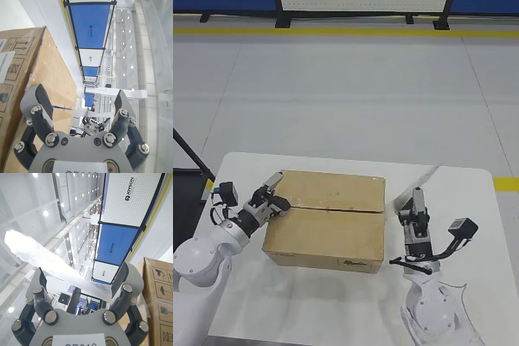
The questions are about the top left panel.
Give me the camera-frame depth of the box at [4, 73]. 3.7 inches
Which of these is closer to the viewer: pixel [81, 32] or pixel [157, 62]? Pixel [81, 32]
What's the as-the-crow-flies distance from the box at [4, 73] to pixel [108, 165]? 6.0 inches
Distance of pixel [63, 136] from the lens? 2.4 inches
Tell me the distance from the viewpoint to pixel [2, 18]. 6.4 inches
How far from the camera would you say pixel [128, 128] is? 3.2 inches
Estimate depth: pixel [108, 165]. 1.9 inches
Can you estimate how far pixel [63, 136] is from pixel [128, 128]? 2.6 inches
